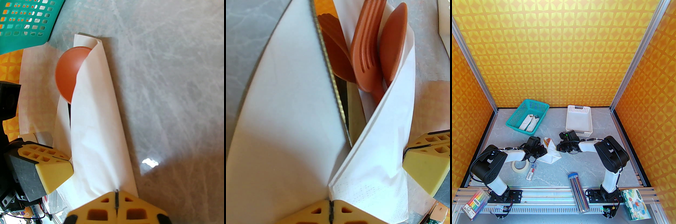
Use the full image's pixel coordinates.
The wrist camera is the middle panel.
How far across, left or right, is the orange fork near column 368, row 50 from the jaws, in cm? Roughly 2.6 cm right.
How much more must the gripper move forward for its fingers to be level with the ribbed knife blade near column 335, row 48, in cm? 1.8 cm or so.
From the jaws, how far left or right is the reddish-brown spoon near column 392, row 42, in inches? 1.5 in right or so.
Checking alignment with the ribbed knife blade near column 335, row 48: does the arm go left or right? My answer: right.
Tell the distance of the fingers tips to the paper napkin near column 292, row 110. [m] Around 0.053 m, I'd say.
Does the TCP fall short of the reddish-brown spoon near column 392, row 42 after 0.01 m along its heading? Yes
